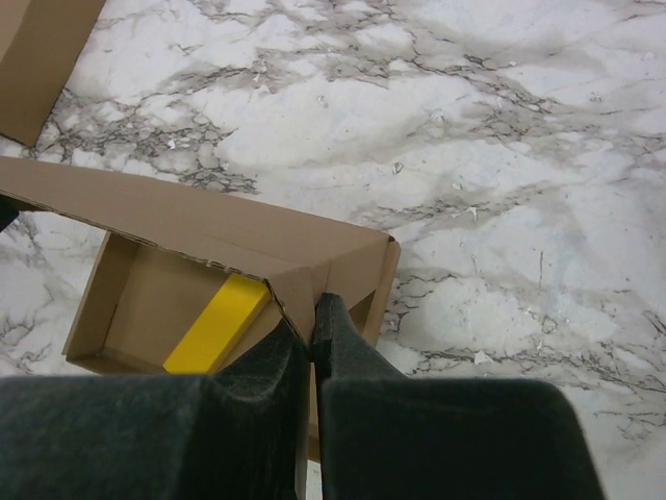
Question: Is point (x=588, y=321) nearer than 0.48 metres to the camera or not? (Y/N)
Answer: Y

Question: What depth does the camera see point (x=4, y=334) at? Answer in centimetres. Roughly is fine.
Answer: 33

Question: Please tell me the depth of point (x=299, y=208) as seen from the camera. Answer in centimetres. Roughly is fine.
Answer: 29

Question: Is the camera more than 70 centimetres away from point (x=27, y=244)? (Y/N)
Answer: N

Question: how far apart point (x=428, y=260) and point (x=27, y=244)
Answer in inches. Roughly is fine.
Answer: 13

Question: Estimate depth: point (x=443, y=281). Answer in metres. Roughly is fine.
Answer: 0.26

